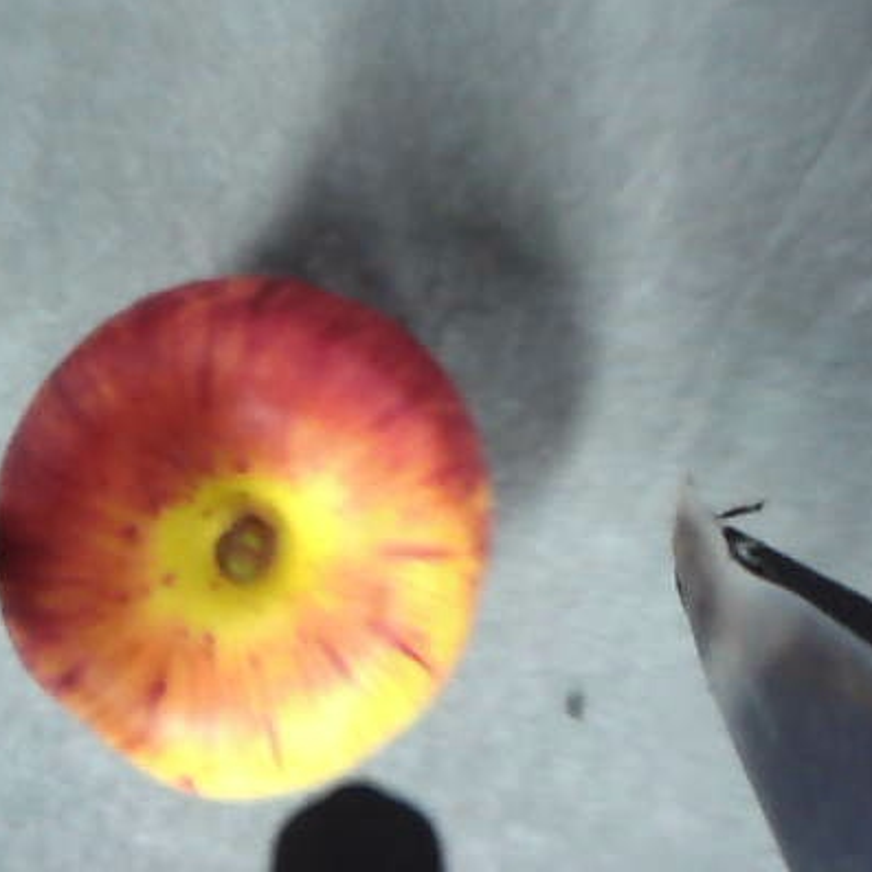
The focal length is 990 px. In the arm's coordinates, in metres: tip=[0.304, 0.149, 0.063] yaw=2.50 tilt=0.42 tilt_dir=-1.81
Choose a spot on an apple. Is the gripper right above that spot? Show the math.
Apple: pixel (244, 493)
Where the gripper would land: (341, 532)
Error right in the picture ≈ -0.011 m
Error up in the picture ≈ 0.007 m
Picture right, in the arm's axes = (cos(yaw), sin(yaw)) = (cos(2.50), sin(2.50)) = (-0.801, 0.598)
Picture up, in the arm's axes = (-sin(yaw), cos(yaw)) = (-0.598, -0.801)
Move = error right × picture right + error up × picture up = -0.011 × (-0.801, 0.598) + 0.007 × (-0.598, -0.801) = (0.005, -0.012) m
Target = tip + move = (0.304, 0.149) + (0.005, -0.012) = (0.309, 0.137) m
Length of the move = √(0.005² + (-0.012)²) = 0.013 m
Lined up (within 0.02 m)? 0.013 < 0.02, so yes
